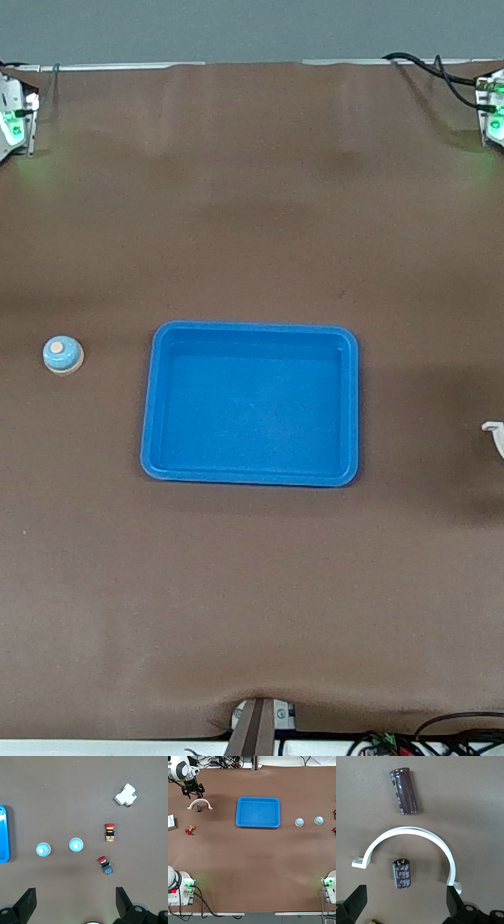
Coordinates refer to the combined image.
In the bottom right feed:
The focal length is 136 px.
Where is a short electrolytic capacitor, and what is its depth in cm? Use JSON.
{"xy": [402, 874], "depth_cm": 22.8}
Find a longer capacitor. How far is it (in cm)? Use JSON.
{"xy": [403, 790], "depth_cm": 18.6}
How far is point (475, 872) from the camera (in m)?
0.250
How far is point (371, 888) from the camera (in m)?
0.278
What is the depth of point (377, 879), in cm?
27.0
